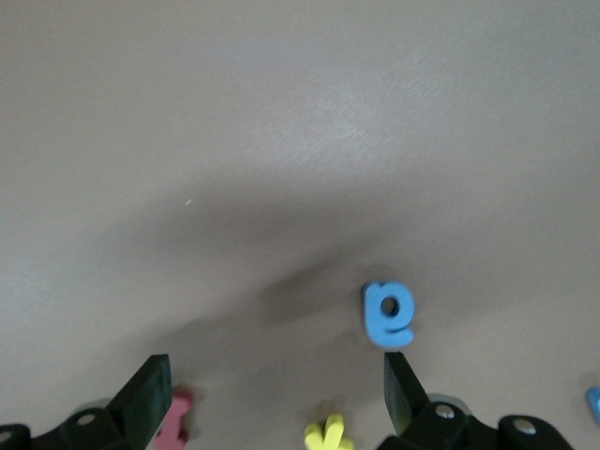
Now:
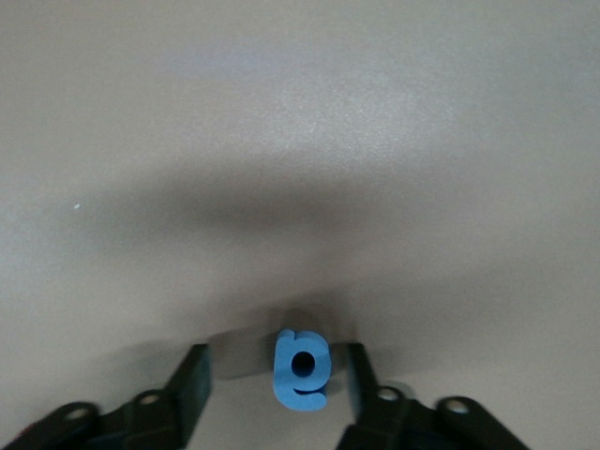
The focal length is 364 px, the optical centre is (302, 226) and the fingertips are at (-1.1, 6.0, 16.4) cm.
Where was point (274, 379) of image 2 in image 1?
[365, 322]
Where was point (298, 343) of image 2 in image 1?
[384, 290]
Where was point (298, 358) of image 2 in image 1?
[385, 302]
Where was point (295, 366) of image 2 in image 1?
[383, 309]
